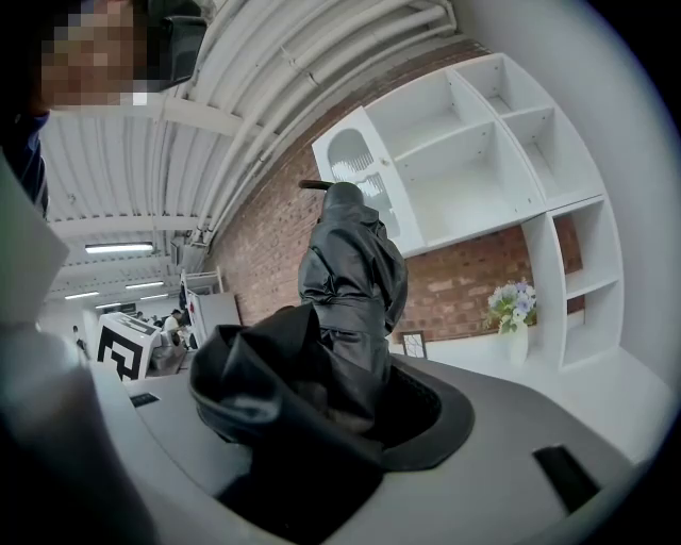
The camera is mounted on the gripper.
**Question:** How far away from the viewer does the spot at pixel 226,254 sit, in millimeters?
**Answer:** About 2171 millimeters.

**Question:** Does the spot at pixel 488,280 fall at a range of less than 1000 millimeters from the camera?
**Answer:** Yep.

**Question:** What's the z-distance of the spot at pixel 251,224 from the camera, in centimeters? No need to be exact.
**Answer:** About 162 centimeters.

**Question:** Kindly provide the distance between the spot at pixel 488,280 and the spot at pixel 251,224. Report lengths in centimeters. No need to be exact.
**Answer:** About 203 centimeters.

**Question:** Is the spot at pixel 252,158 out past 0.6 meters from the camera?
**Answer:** Yep.

